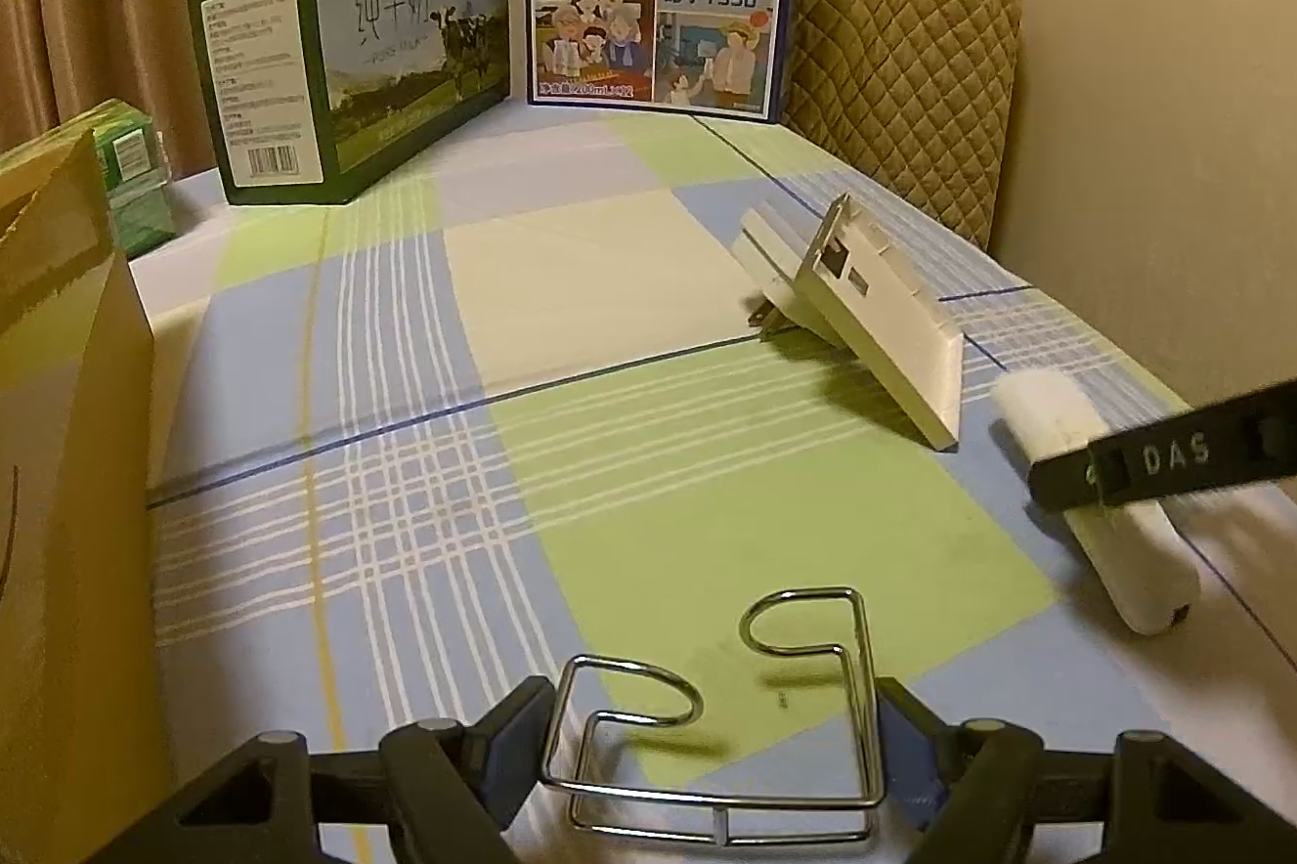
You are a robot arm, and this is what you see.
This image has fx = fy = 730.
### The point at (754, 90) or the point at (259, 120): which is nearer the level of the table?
The point at (754, 90).

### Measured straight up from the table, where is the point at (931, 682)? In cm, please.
0.0 cm.

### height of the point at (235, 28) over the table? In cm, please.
14.3 cm.

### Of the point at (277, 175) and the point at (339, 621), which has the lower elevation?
The point at (339, 621).

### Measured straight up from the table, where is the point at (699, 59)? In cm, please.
5.5 cm.

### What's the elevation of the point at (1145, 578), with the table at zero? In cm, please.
2.1 cm.

